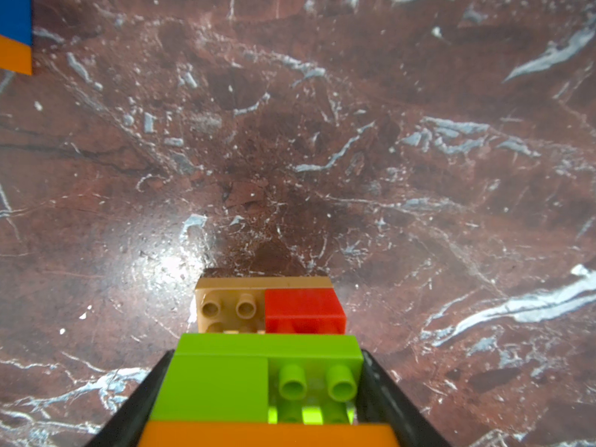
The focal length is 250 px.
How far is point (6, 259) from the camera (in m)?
0.121
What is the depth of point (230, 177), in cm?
11.1
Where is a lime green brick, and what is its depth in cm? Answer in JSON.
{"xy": [212, 388], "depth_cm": 7.4}
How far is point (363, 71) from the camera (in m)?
0.100
